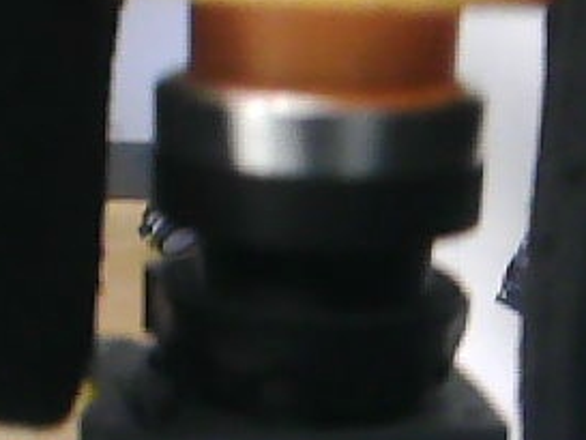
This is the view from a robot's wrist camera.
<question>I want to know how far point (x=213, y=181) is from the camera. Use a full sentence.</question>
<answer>The camera is separated from point (x=213, y=181) by 0.079 meters.</answer>
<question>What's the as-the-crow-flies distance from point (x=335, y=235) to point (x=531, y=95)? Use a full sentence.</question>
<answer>Going straight from point (x=335, y=235) to point (x=531, y=95) covers 0.405 meters.</answer>
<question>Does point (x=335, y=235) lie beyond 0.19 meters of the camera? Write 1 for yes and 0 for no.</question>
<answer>0</answer>
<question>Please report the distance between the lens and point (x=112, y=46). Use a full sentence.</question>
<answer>From the lens, point (x=112, y=46) is about 0.088 meters away.</answer>
